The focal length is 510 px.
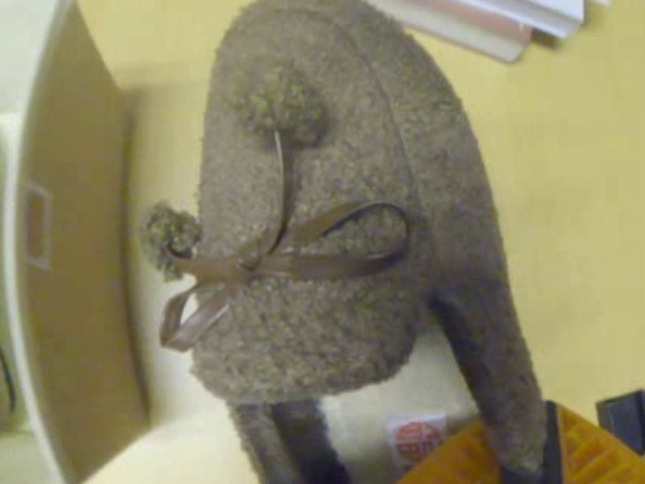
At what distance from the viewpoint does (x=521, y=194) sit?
415 mm

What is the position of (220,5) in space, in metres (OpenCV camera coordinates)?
(-0.113, -0.231, 0.418)

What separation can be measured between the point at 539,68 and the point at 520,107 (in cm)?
6.3

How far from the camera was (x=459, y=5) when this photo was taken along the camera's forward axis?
1.339 ft

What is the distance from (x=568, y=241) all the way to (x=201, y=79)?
0.353 metres

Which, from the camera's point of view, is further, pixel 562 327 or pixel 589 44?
pixel 589 44

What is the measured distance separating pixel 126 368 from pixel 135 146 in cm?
18.1

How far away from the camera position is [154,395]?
0.348m

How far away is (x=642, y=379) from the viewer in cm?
38.3

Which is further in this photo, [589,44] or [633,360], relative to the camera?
[589,44]

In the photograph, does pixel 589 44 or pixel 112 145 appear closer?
pixel 112 145

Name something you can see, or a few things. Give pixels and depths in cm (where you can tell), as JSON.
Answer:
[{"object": "yellow table", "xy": [609, 200], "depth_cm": 42.4}, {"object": "brown fuzzy shoe", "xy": [342, 184]}, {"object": "open beige storage box", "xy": [76, 247]}]

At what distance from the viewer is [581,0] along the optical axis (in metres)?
0.385

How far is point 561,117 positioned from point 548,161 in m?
0.060

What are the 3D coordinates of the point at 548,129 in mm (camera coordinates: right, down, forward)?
(205, -122, 435)

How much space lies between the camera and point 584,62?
46.1 centimetres

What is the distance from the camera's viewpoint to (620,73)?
1.521 ft

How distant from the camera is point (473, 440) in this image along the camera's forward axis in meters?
0.117
